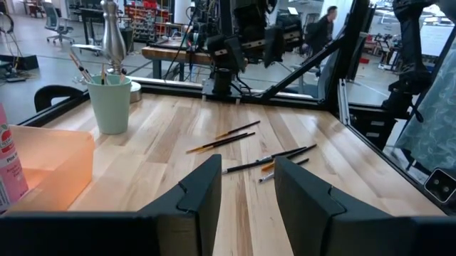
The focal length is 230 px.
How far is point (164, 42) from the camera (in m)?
2.186
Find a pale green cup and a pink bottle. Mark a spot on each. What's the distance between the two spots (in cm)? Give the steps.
Pale green cup: pixel (110, 96), depth ≈ 43.6 cm
Pink bottle: pixel (13, 183), depth ≈ 26.0 cm
Gap in the image plane ≈ 12.8 cm
Depth gap = 43.6 - 26.0 = 17.6 cm
Distance = sqrt(gap in the image plane^2 + depth gap^2) = sqrt(12.8^2 + 17.6^2) = 21.8 cm
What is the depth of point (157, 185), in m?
0.352
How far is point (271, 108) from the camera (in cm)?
75.1
